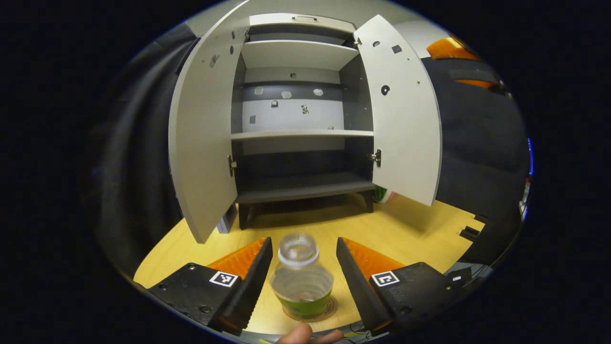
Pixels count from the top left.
Distance from camera: which is greater, the surface at 204,213 or the surface at 217,129? Answer: surface at 217,129
Which of the two, the surface at 434,151 or the surface at 263,208, is further from the camera? Answer: surface at 263,208
Q: distance between the surface at 217,129 and the surface at 331,168? (Unit: millimetres) Digits only. Answer: 536
Kindly provide the distance between the surface at 204,213 and the surface at 263,208. (Unit: millimetres) Digits only. Answer: 379
Is the distance from the camera to the surface at 331,168 smaller than the distance from the camera to the surface at 370,177? (Y/N) Answer: N
How much distance separates the camera from the surface at 221,232? (Unit: millimetres) Digits only. Answer: 404
Tell me the distance between the surface at 434,151 and the surface at 370,177. (Unit: millimetres) Digits only. Answer: 280
